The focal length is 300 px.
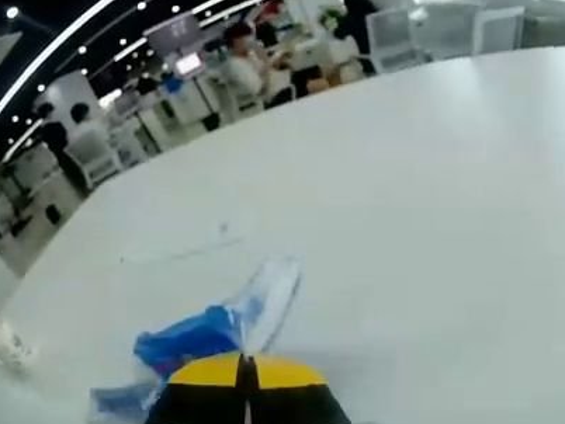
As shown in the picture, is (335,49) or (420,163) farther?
(335,49)

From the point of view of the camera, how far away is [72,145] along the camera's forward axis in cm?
235.9

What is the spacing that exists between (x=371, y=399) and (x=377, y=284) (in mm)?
104

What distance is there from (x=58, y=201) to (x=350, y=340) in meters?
4.86

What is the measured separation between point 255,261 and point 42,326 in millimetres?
411

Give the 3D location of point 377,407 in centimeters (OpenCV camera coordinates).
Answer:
(6.7, 12.7, 16.0)

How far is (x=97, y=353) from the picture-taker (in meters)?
0.28

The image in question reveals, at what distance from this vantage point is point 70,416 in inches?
8.08

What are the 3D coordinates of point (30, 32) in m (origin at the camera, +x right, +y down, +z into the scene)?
(-2.941, -2.280, 2.129)

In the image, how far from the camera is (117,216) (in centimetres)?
64.1

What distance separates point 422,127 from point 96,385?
586 mm

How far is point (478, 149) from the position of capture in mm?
344

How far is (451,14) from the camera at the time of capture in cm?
143.1

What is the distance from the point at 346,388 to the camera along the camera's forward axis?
180 mm

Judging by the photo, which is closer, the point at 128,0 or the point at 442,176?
the point at 442,176

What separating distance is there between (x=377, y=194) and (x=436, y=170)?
0.09m

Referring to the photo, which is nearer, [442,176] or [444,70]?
[442,176]

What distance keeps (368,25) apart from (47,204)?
15.694 feet

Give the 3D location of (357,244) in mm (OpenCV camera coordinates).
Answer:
(76, 33, 294)

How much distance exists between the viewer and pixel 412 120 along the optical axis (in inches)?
19.00

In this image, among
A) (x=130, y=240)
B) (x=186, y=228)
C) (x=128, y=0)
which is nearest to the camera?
(x=186, y=228)

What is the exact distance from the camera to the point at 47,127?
257.3cm

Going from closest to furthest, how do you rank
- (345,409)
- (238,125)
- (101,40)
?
(345,409) < (238,125) < (101,40)
